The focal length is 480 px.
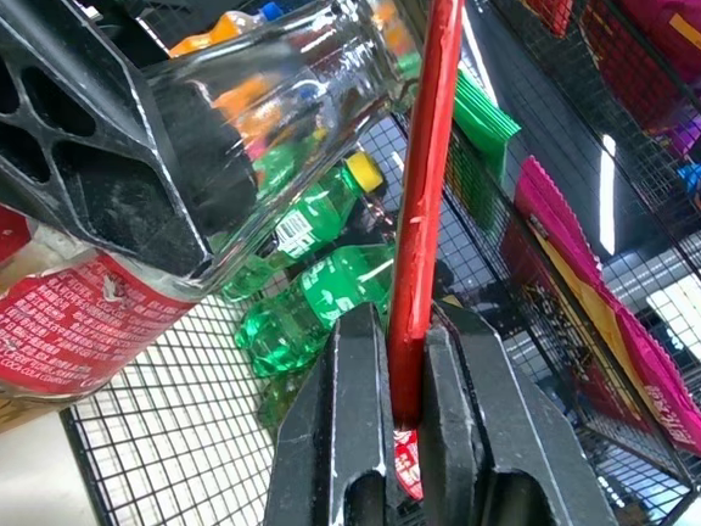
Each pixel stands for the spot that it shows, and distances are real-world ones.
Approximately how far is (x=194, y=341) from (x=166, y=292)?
9.09 inches

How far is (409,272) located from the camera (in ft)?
0.27

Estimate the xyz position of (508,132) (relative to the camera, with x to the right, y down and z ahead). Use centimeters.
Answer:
(7.5, -6.2, 23.0)

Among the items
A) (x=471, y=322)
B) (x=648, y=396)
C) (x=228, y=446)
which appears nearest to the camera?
(x=471, y=322)

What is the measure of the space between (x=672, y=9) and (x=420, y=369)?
0.26m

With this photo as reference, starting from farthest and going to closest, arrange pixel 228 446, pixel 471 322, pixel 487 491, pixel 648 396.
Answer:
pixel 228 446, pixel 648 396, pixel 471 322, pixel 487 491

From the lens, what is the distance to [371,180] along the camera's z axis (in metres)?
0.37

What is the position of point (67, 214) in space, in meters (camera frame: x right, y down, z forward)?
(-0.042, -0.007, 0.072)

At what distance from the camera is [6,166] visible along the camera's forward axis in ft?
0.22

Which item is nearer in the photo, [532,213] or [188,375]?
[532,213]

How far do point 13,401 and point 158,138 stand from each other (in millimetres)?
70

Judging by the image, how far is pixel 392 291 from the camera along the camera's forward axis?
0.08 meters

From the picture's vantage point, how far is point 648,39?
0.26 metres

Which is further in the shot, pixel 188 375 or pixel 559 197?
pixel 188 375

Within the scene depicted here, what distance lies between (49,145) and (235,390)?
283mm

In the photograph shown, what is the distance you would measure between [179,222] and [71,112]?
0.02 m

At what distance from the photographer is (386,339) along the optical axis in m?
0.08

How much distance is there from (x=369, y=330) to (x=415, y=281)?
0.038 ft

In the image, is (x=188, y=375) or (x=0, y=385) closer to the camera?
(x=0, y=385)

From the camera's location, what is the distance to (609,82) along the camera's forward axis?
0.32 m

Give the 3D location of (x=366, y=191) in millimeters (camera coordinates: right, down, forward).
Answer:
(12, -54, 370)

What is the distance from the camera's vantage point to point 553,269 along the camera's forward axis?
9.05 inches

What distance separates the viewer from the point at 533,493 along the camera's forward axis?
0.06 metres
